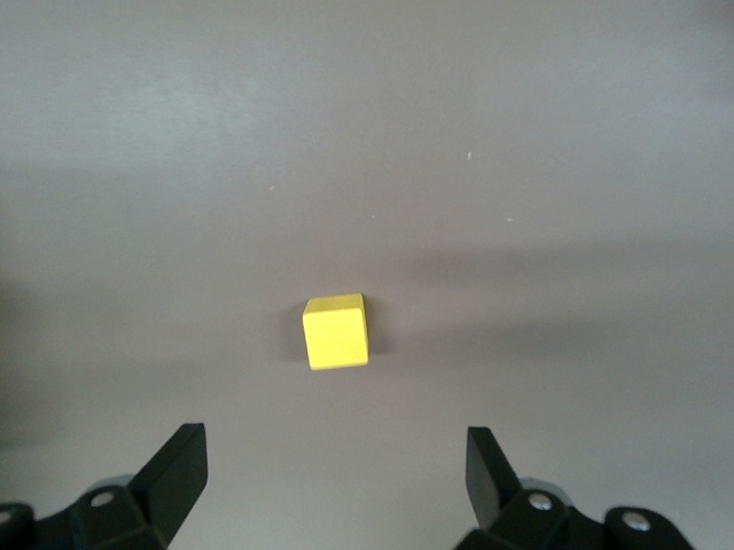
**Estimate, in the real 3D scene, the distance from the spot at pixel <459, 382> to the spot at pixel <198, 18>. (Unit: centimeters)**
39.1cm

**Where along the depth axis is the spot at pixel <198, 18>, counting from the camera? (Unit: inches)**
14.1in

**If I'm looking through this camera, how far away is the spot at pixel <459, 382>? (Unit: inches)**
16.9in

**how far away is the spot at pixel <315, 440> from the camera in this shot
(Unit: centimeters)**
44.3cm

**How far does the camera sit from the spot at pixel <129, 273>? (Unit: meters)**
0.405m

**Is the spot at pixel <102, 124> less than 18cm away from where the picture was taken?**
no

